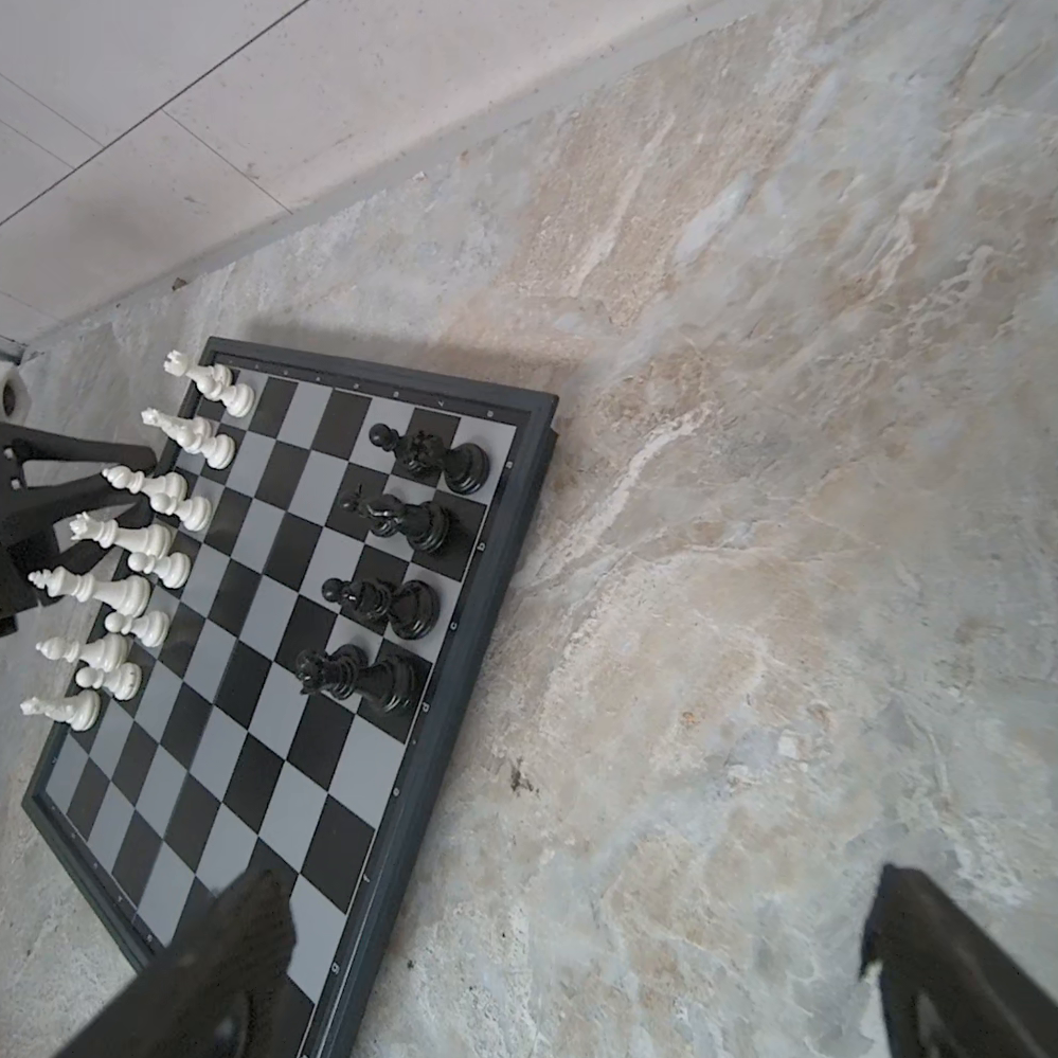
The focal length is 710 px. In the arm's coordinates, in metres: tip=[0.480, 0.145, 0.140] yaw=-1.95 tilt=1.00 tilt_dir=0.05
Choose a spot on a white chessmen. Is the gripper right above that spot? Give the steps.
White chessmen: at (192, 433)
Going straight down, the gripper lands at: (815, 867)
Gap right in the picture ≈ -0.277 m
Gap up in the picture ≈ 0.182 m
Picture right, in the arm's axes = (cos(yaw), sin(yaw)) = (cos(-1.95), sin(-1.95)) = (-0.370, -0.929)
Picture up, in the arm's axes = (-sin(yaw), cos(yaw)) = (0.929, -0.370)
Move = gap right × picture right + gap up × picture up = -0.277 × (-0.370, -0.929) + 0.182 × (0.929, -0.370) = (0.272, 0.190) m
New position = tip + move = (0.480, 0.145) + (0.272, 0.190) = (0.752, 0.335) m
Length of the move = √(0.272² + 0.190²) = 0.332 m
Lined up (within 0.02 m)? 0.332 ≥ 0.02, so no
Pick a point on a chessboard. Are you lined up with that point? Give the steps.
Chessboard: at (227, 773)
Going straight down, the gripper lands at: (815, 867)
Gap right in the picture ≈ -0.234 m
Gap up in the picture ≈ 0.031 m
Picture right, in the arm's axes = (cos(yaw), sin(yaw)) = (cos(-1.95), sin(-1.95)) = (-0.370, -0.929)
Picture up, in the arm's axes = (-sin(yaw), cos(yaw)) = (0.929, -0.370)
Move = gap right × picture right + gap up × picture up = -0.234 × (-0.370, -0.929) + 0.031 × (0.929, -0.370) = (0.115, 0.206) m
New position = tip + move = (0.480, 0.145) + (0.115, 0.206) = (0.595, 0.351) m
Length of the move = √(0.115² + 0.206²) = 0.236 m
Lined up (within 0.02 m)? 0.236 ≥ 0.02, so no
